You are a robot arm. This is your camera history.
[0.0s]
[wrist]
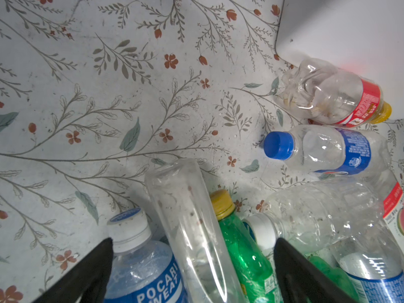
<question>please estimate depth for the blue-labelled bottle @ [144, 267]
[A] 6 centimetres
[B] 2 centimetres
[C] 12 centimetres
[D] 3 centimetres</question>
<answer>C</answer>
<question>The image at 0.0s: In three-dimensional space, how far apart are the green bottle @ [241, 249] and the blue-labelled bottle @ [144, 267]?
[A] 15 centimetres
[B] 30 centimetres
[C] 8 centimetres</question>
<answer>C</answer>
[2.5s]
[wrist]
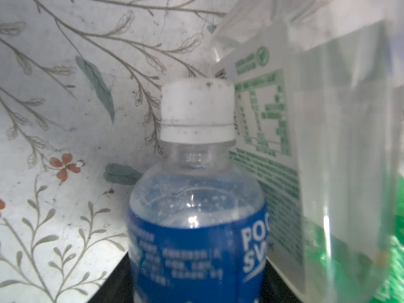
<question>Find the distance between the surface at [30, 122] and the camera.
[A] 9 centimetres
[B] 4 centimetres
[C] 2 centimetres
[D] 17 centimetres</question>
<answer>A</answer>
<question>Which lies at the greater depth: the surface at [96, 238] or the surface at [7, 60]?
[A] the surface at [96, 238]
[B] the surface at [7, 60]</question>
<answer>A</answer>
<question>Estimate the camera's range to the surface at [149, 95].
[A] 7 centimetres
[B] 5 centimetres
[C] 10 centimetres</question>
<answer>C</answer>
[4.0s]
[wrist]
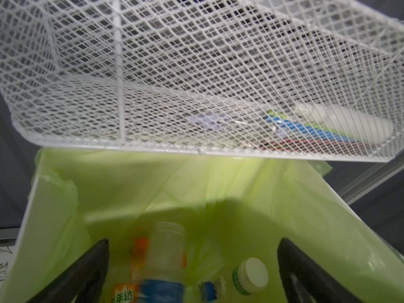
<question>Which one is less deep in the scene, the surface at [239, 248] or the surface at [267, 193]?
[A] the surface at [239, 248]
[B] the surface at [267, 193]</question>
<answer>B</answer>
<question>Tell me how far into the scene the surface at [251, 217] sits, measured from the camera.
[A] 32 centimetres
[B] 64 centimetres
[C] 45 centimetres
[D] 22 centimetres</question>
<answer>A</answer>
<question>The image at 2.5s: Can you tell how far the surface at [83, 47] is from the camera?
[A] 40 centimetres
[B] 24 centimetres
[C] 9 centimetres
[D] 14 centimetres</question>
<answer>C</answer>
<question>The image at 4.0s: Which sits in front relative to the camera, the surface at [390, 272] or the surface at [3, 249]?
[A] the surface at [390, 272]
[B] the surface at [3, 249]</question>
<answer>A</answer>
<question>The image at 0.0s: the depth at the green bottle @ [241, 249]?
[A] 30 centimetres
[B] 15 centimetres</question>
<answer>B</answer>
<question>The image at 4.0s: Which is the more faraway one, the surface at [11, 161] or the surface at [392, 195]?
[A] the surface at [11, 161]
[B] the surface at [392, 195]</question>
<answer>B</answer>
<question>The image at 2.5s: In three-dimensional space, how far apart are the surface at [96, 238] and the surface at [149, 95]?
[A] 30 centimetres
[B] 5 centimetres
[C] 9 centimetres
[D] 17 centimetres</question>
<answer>C</answer>
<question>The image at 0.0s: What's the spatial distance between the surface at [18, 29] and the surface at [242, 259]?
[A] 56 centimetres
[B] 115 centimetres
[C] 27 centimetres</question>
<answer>C</answer>
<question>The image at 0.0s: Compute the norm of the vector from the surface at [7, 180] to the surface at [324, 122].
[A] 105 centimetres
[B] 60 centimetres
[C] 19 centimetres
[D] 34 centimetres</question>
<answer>D</answer>
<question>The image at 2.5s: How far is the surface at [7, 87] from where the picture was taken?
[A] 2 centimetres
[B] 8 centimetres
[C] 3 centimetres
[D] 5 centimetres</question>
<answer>B</answer>
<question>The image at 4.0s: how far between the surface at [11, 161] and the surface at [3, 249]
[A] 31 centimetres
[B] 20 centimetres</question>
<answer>B</answer>
